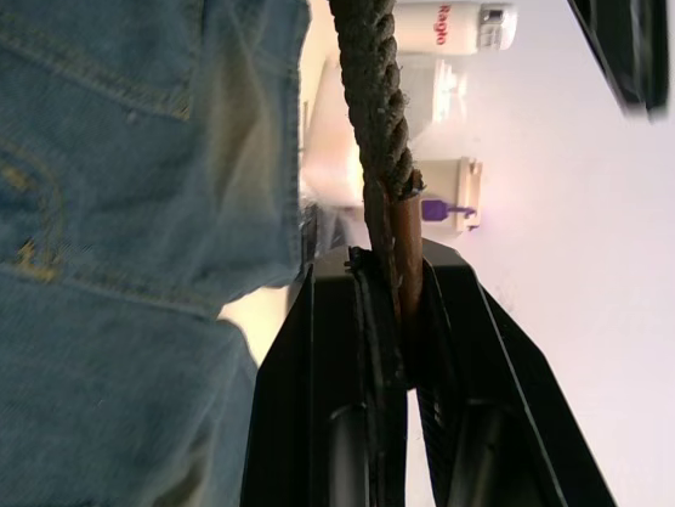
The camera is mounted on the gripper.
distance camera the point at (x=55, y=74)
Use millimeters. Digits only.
185

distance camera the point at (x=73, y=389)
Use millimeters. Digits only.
207

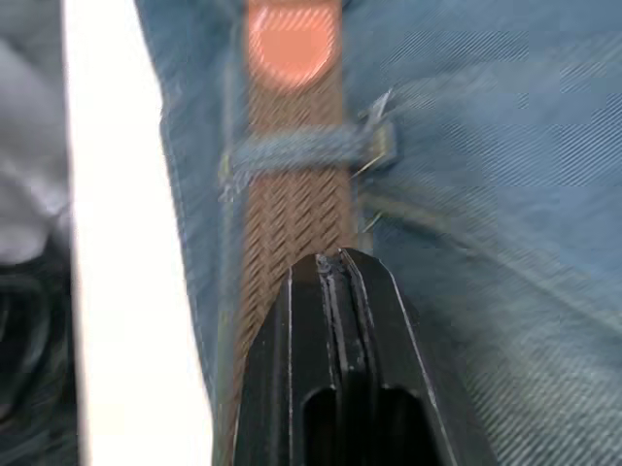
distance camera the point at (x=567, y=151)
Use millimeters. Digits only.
101

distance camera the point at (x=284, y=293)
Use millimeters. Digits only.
73

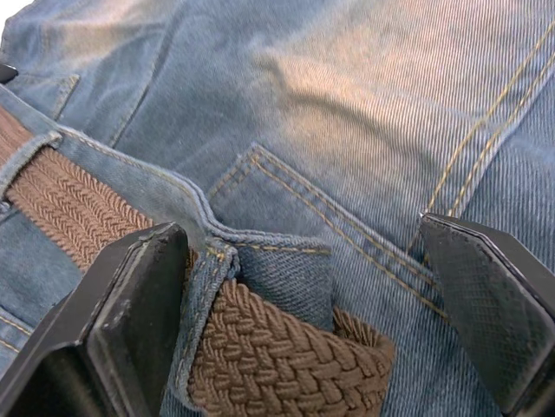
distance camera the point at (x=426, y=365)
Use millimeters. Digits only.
90

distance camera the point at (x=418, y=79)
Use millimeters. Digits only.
122

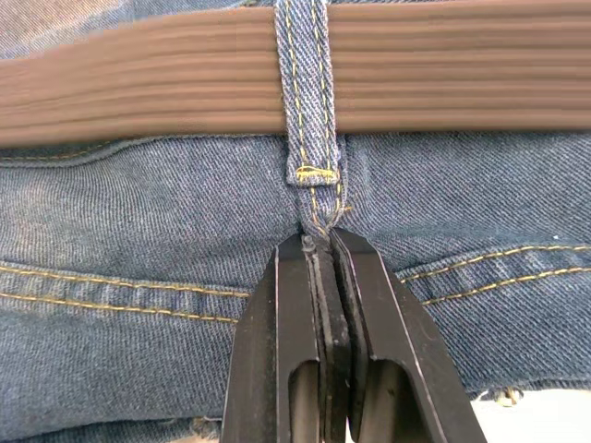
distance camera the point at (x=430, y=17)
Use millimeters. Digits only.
88

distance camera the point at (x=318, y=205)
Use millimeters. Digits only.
98

